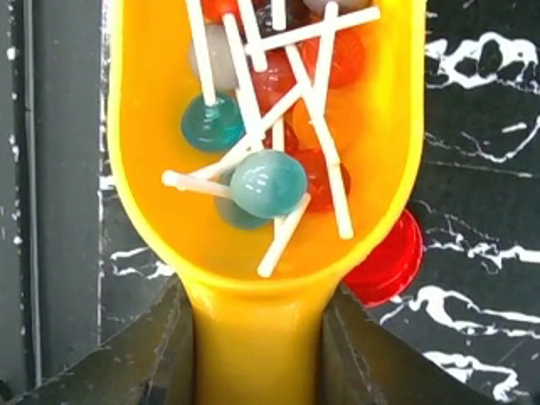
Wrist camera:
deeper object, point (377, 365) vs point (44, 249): point (44, 249)
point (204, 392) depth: 11.6 centimetres
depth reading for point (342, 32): 13.6 centimetres
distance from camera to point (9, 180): 34.1 centimetres
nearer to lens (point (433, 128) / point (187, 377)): point (187, 377)
